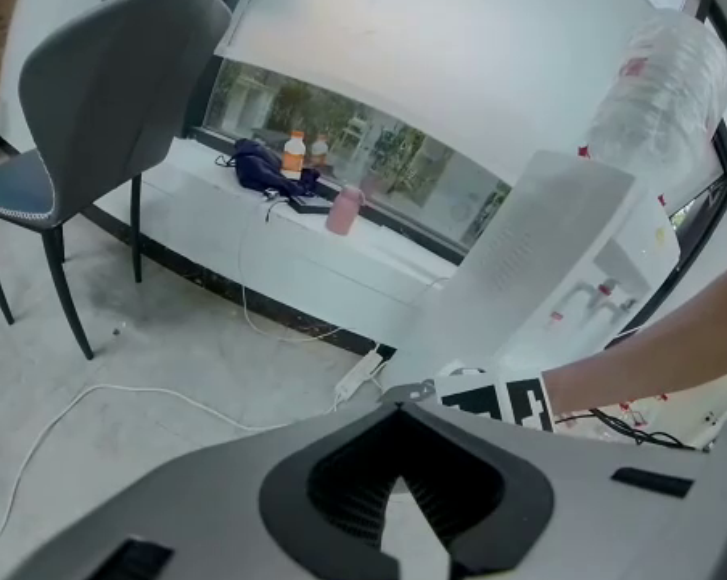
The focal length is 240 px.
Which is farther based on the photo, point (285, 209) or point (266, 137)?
point (266, 137)

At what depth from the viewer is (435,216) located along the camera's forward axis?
973mm

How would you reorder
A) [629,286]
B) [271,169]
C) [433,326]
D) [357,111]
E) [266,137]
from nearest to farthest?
1. [629,286]
2. [433,326]
3. [271,169]
4. [357,111]
5. [266,137]

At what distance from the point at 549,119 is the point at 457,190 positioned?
46.5 cm

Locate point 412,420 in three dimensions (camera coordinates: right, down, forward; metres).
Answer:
(0.017, 0.050, 0.085)

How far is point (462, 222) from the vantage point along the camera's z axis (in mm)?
966

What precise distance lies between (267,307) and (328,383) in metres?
0.324

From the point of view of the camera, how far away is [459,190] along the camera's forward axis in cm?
88.7

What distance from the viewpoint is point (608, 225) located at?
0.747 ft

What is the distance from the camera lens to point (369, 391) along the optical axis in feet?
2.533

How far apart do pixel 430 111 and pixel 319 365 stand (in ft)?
3.145

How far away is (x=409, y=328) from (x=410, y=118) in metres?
0.741

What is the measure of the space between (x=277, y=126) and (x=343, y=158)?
11.86 inches

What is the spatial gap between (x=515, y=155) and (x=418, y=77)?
0.457 meters

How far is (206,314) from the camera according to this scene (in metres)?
0.752

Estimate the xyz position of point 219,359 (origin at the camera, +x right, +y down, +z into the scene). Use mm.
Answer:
(-421, 199, 663)

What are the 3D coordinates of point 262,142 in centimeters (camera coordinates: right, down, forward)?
(-42.9, -59.9, 89.4)

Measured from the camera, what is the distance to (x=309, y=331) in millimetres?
854

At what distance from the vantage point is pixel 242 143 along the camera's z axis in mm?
707

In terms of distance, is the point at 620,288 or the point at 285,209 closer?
the point at 620,288

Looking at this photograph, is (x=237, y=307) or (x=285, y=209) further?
(x=237, y=307)

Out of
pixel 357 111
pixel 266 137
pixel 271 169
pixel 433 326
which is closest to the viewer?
pixel 433 326

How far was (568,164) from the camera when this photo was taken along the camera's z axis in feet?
1.013
